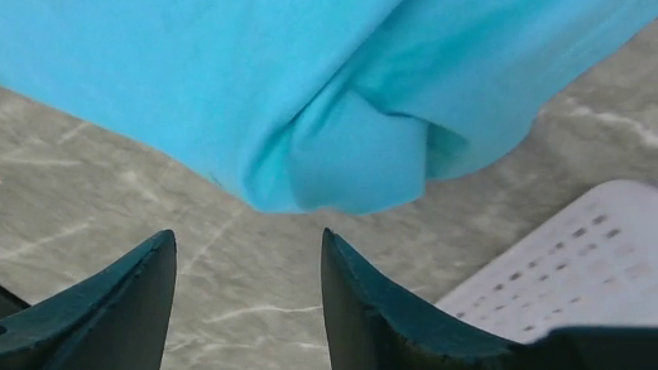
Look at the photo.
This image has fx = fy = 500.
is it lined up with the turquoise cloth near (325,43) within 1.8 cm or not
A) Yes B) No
B
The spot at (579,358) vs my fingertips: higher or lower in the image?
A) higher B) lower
B
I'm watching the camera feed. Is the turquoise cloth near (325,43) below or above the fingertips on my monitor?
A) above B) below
A
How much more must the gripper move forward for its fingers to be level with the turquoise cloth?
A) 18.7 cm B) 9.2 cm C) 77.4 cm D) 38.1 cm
B
